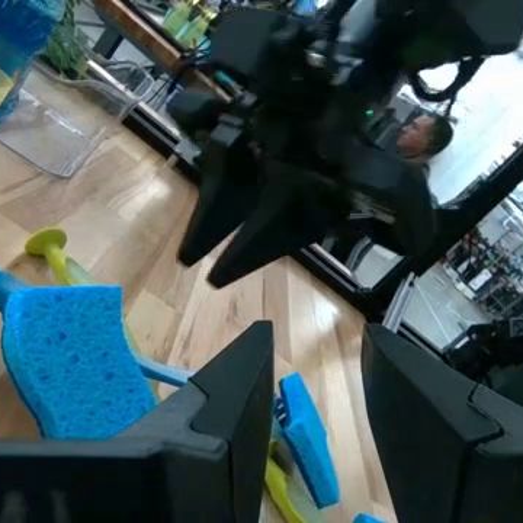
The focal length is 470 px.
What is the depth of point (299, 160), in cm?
24.7
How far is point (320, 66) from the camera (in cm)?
23.1
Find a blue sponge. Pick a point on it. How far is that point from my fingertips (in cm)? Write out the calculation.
Where the fingertips would meet: at (327, 347), depth ≈ 11.0 cm
Blue sponge: at (71, 365), depth ≈ 24.5 cm
Forward = object depth - fingertip depth = 24.5 - 11.0 = 13.5 cm
Right of the fingertips ≈ -12.1 cm
Down from the fingertips ≈ 3.4 cm
Total distance = sqrt(forward^2 + right^2 + down^2) = sqrt(13.5^2 + (-12.1)^2 + 3.4^2) = 18.4 cm
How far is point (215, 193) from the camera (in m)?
0.27
